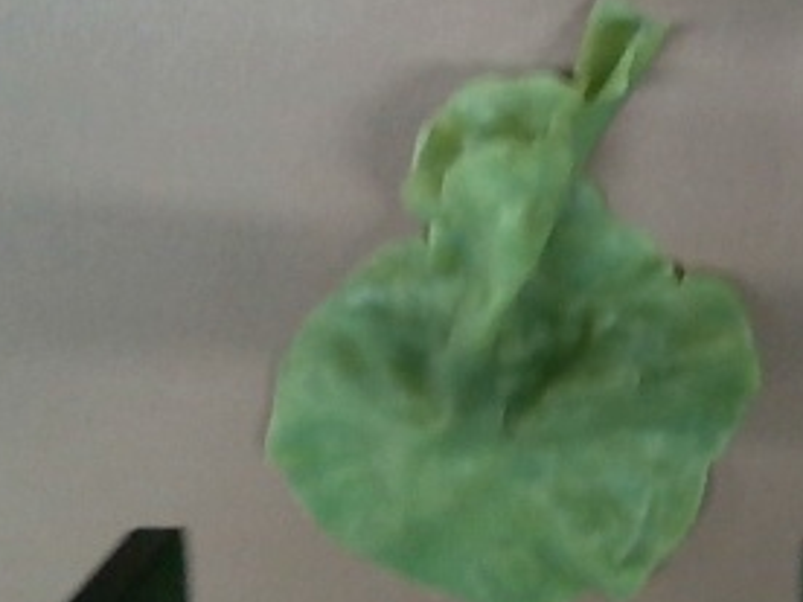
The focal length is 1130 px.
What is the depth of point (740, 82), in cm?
24.0
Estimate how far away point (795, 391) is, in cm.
25.7
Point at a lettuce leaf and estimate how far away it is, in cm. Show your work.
Location: (516, 396)
Opposite edges: (423, 239), (733, 430)
Size in the image = √((733 - 423)² + (430 - 239)²) = 364 px
True size ≈ 8.2 cm
Distance from the camera = focal length · true size / size in the image = 1130 · 8.2 / 364 = 25.5 cm
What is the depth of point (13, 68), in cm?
24.2
